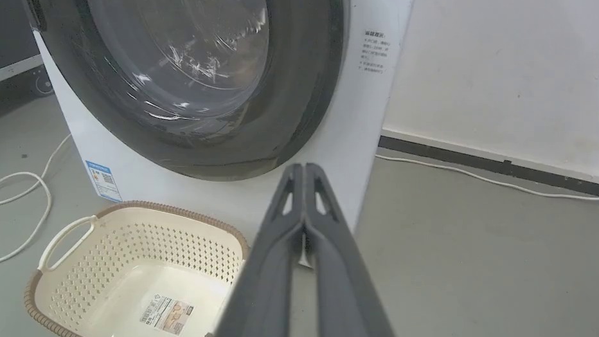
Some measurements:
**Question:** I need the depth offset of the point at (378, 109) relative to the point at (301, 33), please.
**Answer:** approx. 61 millimetres

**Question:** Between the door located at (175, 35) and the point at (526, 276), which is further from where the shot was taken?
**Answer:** the point at (526, 276)

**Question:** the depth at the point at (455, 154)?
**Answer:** approx. 965 millimetres

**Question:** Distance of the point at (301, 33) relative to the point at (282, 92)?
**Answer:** approx. 76 millimetres

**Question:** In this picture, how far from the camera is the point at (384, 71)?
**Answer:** approx. 366 millimetres

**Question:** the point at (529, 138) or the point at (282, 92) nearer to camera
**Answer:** the point at (282, 92)

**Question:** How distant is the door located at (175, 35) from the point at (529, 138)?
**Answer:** approx. 940 millimetres

